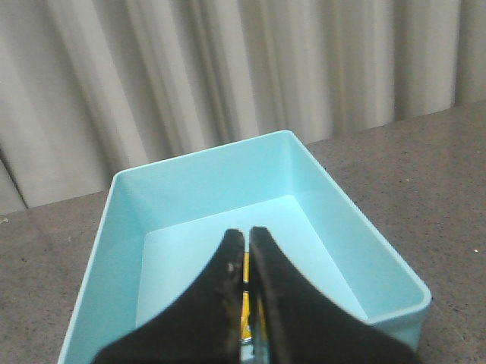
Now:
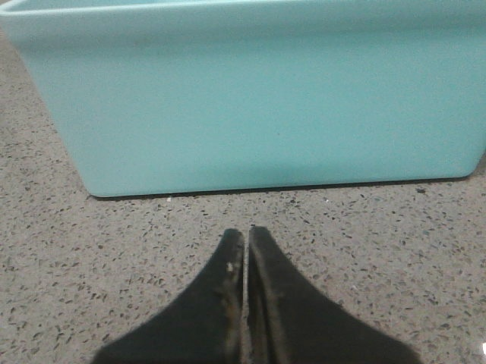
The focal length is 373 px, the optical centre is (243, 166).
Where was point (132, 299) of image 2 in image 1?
out of view
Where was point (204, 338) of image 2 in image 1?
on the gripper
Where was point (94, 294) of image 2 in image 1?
out of view
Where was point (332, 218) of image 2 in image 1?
out of view
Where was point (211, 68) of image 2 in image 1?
out of view
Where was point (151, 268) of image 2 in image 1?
out of view
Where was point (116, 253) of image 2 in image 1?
out of view
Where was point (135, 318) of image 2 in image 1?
out of view
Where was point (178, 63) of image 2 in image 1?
out of view
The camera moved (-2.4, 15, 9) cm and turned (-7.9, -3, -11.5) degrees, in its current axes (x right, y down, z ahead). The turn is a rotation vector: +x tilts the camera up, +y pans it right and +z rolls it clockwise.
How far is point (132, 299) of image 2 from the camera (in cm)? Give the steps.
Same point in image 1: out of view, so can't triangulate
Depth by eye ≈ 16.3 cm
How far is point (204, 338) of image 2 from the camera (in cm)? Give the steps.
Same point in image 1: it moves with the camera, so can't triangulate
Depth by eye ≈ 5.7 cm
